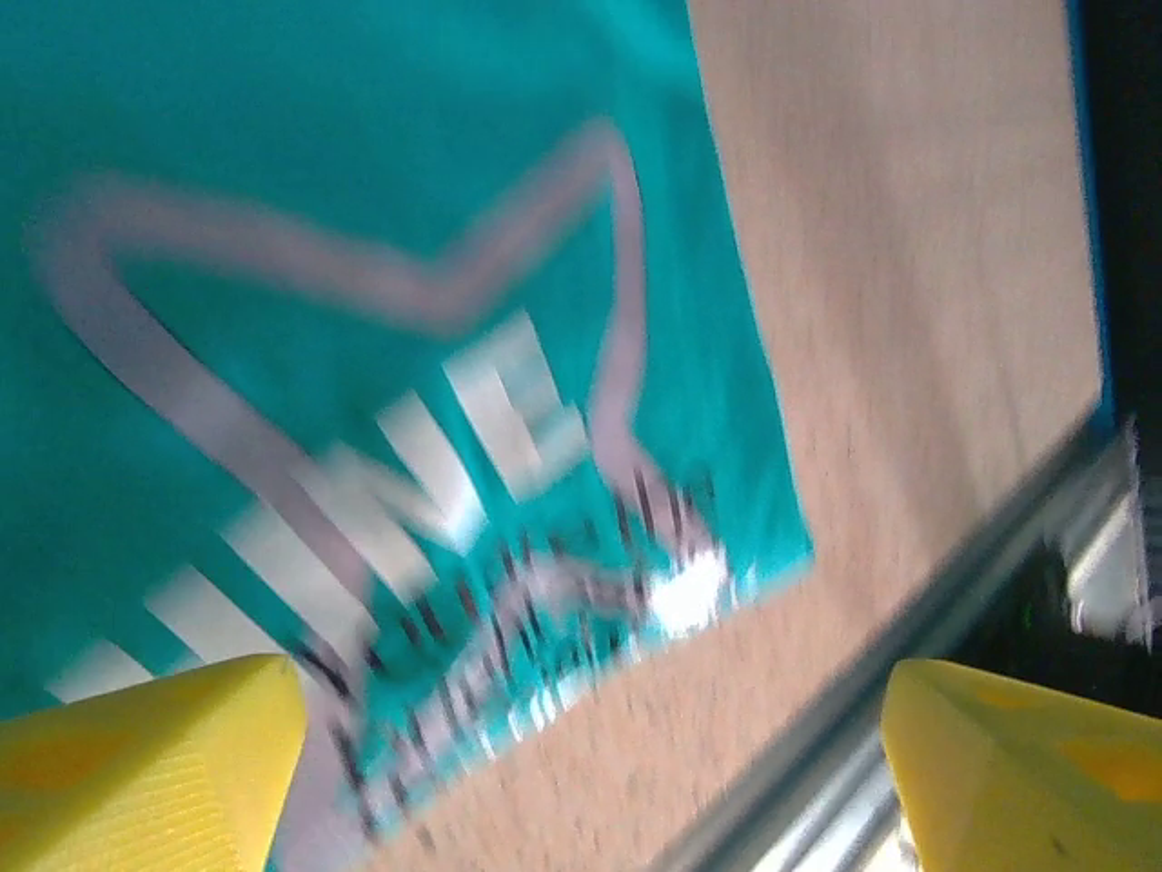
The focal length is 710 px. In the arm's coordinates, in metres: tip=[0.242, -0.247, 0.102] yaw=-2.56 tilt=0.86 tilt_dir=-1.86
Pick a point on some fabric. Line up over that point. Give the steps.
Fabric: pixel (389, 391)
Spot straight below the gripper: (330, 593)
Offset right in the image ≈ 0.013 m
Offset up in the image ≈ 0.048 m
Image right, in the arm's axes = (cos(yaw), sin(yaw)) = (cos(-2.56), sin(-2.56)) = (-0.836, -0.549)
Image up, in the arm's axes = (-sin(yaw), cos(yaw)) = (0.549, -0.836)
Move = offset right × image right + offset up × image up = 0.013 × (-0.836, -0.549) + 0.048 × (0.549, -0.836) = (0.015, -0.047) m
Goal = tip + move = (0.242, -0.247) + (0.015, -0.047) = (0.257, -0.294) m
Distance to move = √(0.015² + (-0.047)²) = 0.049 m
Already lined up (within 0.02 m)? 0.049 ≥ 0.02, so no
